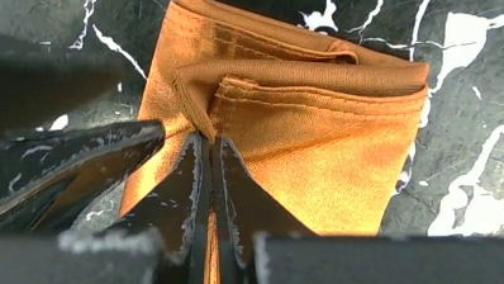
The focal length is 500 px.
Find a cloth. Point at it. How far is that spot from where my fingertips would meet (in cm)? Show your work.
Where the fingertips would meet: pixel (211, 148), depth ≈ 14.9 cm
Cloth: pixel (318, 110), depth ≈ 16.2 cm
Forward = object depth - fingertip depth = 16.2 - 14.9 = 1.3 cm
Right of the fingertips ≈ 3.5 cm
Down from the fingertips ≈ -1.1 cm
Distance = √(forward² + right² + down²) = √(1.3² + 3.5² + (-1.1)²) = 3.9 cm
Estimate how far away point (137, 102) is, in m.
0.194
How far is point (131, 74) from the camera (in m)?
0.192
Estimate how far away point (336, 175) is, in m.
0.170
